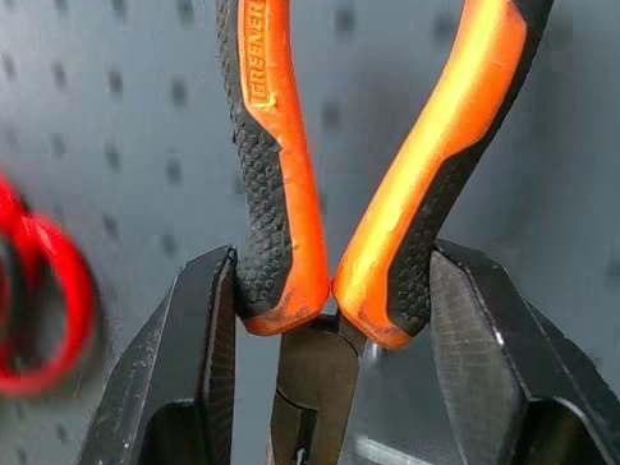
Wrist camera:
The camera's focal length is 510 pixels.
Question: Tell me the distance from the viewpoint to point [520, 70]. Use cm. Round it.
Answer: I'd estimate 8 cm.

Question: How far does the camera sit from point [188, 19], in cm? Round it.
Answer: 14 cm.

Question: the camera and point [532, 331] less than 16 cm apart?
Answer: yes

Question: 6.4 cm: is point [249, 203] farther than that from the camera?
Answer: yes

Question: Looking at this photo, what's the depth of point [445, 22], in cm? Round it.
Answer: Looks like 12 cm.

